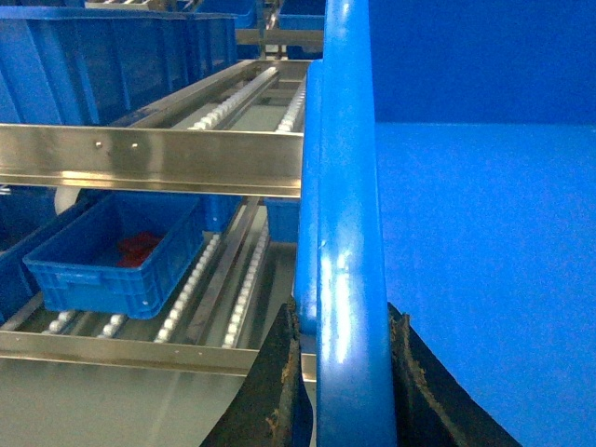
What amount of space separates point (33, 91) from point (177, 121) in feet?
0.784

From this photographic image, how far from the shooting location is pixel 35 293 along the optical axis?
1026 mm

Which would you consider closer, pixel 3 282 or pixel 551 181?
pixel 551 181

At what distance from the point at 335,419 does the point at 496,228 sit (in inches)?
9.33

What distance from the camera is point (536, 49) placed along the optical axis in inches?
9.07

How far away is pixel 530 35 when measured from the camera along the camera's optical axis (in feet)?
0.723

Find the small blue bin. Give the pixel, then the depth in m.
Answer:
(116, 251), 1.202 m

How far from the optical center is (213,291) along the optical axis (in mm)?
1056

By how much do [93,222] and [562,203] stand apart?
1.183m

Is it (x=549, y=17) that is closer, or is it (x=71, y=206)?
(x=549, y=17)

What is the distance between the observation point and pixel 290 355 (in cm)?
7.7

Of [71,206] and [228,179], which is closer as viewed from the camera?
[228,179]

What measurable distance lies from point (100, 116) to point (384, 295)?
2.109ft

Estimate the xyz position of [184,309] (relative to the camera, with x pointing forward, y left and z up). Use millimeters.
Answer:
(1083, 353, -222)

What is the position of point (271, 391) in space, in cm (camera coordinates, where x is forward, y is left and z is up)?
(6.8, 0.7, -2.9)

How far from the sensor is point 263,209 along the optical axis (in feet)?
4.735

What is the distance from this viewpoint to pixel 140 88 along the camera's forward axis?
0.721m

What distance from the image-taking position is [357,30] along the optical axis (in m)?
0.123
